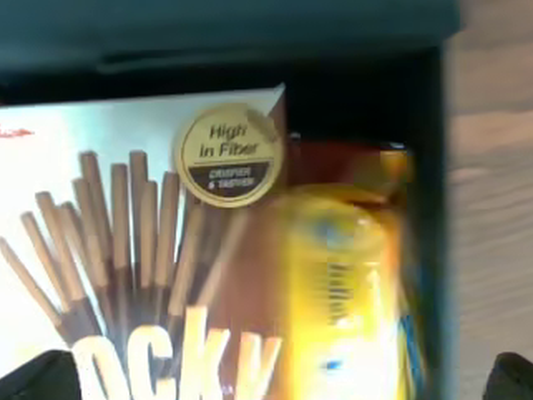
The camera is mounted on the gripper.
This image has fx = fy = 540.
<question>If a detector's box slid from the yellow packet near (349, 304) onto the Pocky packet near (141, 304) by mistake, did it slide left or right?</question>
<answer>left</answer>
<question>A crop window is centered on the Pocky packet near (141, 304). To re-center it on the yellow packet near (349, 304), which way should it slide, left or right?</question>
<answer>right</answer>
